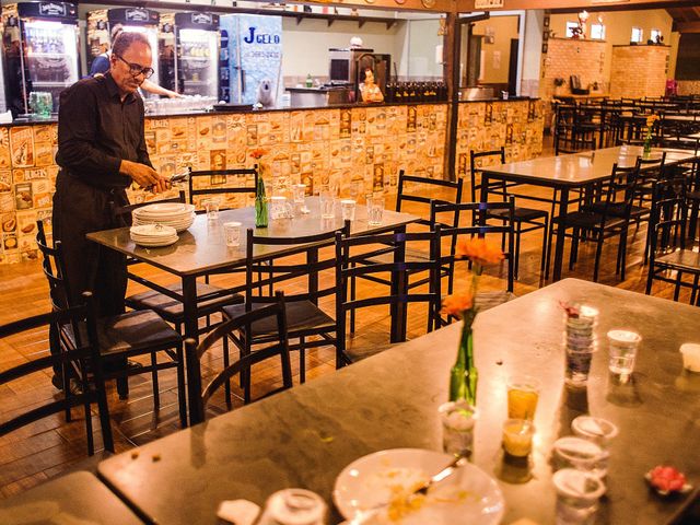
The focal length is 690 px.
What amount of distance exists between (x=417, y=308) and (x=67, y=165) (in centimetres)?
247

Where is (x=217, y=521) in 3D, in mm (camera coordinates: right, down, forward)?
(-255, 496, 1332)

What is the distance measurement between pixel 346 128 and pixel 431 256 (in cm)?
491

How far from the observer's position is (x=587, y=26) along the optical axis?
58.2ft

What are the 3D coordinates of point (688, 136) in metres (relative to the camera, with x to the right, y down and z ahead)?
(3.98, -1.49, 8.16)

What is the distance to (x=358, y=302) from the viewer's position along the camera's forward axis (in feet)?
9.17

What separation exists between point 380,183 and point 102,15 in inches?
152

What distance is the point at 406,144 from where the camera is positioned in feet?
28.8

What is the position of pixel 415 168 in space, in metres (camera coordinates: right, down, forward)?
(0.84, -1.21, 8.98)

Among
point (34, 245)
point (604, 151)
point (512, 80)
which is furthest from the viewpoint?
point (512, 80)

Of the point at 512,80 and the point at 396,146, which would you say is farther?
the point at 512,80

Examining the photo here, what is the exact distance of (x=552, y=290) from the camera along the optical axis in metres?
2.75

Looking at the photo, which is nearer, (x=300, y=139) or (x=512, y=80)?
(x=300, y=139)

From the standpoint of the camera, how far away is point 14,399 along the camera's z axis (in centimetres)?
341

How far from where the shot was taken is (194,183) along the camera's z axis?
6555 mm

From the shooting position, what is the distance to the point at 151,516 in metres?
1.34

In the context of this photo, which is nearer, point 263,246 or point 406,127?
point 263,246

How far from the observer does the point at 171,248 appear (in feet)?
10.4

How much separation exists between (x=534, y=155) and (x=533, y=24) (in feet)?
8.72

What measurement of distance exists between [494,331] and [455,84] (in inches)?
295

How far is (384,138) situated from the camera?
841 centimetres

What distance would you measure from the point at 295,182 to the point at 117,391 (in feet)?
14.0

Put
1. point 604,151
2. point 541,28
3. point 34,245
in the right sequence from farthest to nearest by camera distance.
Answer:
point 541,28, point 604,151, point 34,245
